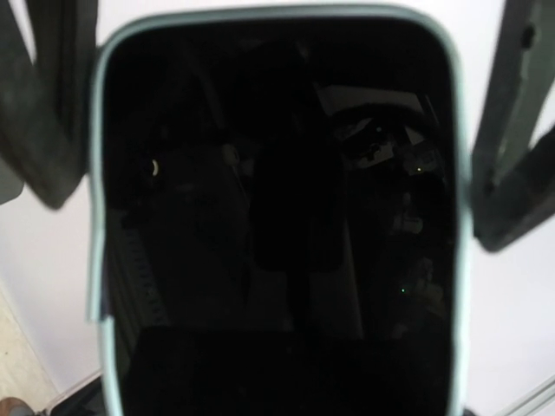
Operator: Could you tell me how far apart the point at [56, 404] and the point at [23, 207] really are? Use a full sentence.
Robot: The Euclidean distance from the point at [56, 404] to the point at [23, 207] measures 0.266 meters.
Operator: what depth is the point at [56, 404] at
Use a full sentence.
Robot: From the lens, the point at [56, 404] is about 0.377 meters away.
Operator: Need to know the nearer one: the point at [99, 390] or the point at [529, 393]. Use a full sentence.
Robot: In the comparison between the point at [99, 390] and the point at [529, 393], the closer to the camera is the point at [99, 390].
Operator: the depth at the point at [9, 397]? Use a full sentence.
Robot: Seen from the camera, the point at [9, 397] lies at a depth of 0.413 meters.
Operator: From this vantage point, how far off is the point at [30, 95]? Use a full sentence.
Robot: The point at [30, 95] is at a depth of 0.065 meters.
